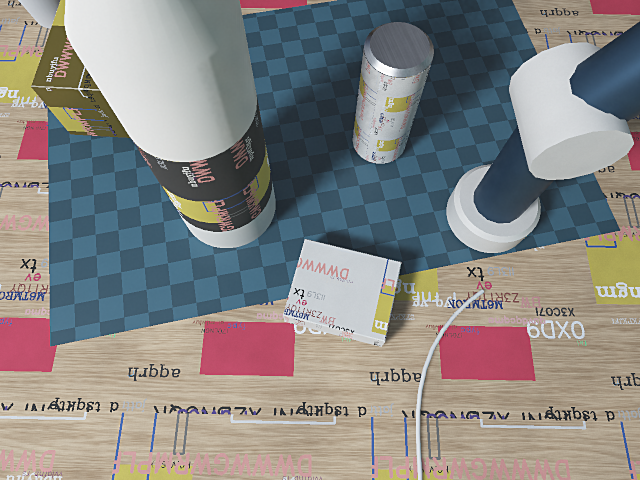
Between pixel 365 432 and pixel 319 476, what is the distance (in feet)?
0.16

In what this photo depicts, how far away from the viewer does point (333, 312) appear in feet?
1.31

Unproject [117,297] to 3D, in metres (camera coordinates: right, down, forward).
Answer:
(-0.179, 0.051, 0.429)

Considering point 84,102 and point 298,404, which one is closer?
point 298,404

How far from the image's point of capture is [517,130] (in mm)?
335

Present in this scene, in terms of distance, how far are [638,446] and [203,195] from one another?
0.39 m

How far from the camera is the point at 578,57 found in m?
0.29

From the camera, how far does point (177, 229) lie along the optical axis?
0.45 meters

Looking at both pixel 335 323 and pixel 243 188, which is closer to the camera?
pixel 243 188

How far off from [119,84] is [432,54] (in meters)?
0.23

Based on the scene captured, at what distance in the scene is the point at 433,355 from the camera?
0.41 meters

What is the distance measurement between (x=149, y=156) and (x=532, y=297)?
1.113 feet

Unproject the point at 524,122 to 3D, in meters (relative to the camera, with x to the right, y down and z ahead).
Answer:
(0.130, -0.074, 0.307)

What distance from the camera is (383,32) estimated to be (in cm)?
36.8

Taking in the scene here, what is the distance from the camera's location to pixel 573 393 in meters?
0.40

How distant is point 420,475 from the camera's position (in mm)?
377

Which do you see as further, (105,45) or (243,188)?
(243,188)
